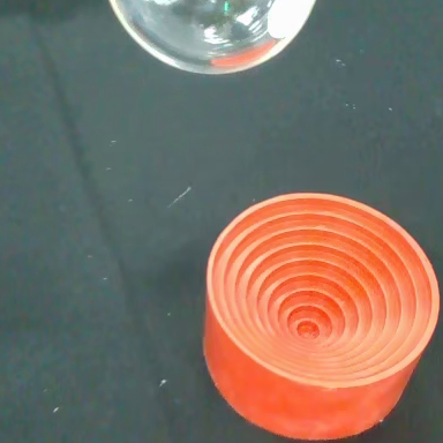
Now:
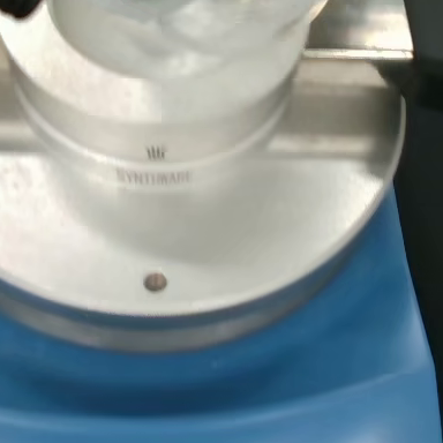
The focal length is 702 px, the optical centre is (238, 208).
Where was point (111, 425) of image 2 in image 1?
out of view
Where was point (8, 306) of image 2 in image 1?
out of view
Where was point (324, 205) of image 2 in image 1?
out of view
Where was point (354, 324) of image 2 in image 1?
out of view
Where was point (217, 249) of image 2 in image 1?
out of view
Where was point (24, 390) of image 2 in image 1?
out of view
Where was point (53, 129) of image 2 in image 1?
out of view
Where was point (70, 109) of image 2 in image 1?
out of view
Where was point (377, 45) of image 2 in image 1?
out of view
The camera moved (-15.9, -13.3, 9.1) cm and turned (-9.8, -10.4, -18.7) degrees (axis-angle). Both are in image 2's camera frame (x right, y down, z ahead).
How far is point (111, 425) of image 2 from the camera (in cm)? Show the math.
Same point in image 1: out of view, so can't triangulate
Depth by eye ≈ 18.0 cm
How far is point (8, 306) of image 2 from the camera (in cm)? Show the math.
Same point in image 1: out of view, so can't triangulate
Depth by eye ≈ 18.4 cm
